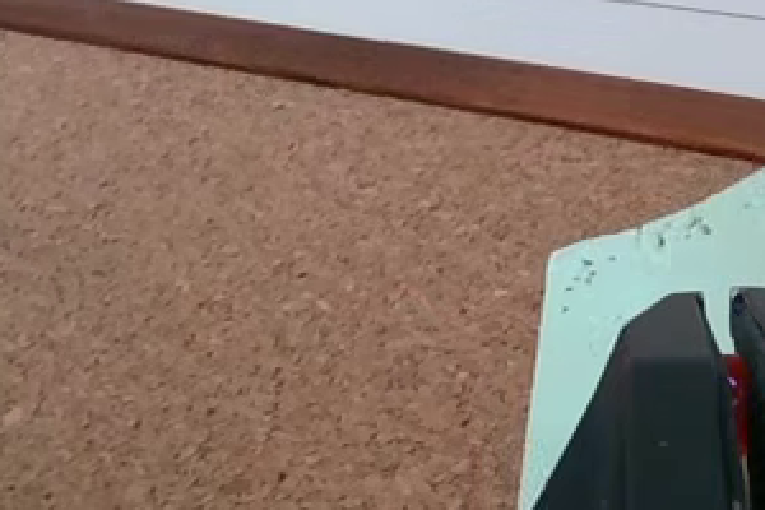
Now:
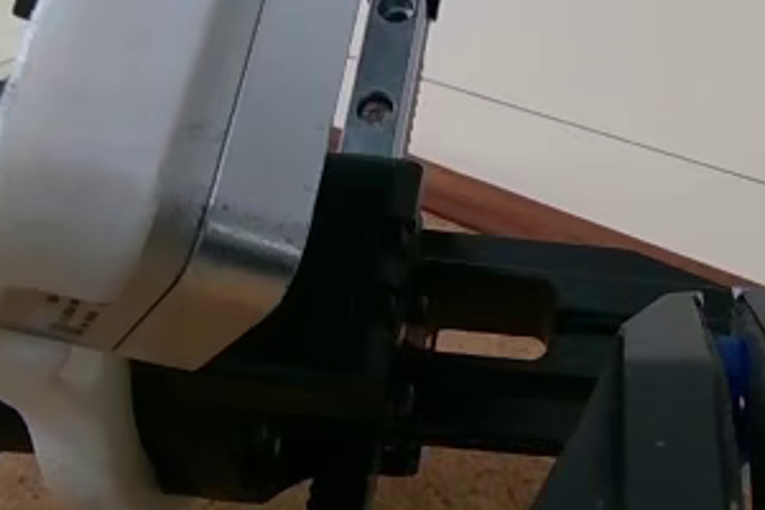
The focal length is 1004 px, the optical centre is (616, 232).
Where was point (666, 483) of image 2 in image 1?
on the gripper
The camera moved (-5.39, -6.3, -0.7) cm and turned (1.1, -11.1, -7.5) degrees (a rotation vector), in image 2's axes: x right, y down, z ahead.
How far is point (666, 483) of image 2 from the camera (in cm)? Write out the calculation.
In image 1: it moves with the camera, so can't triangulate
Depth by eye ≈ 6.7 cm
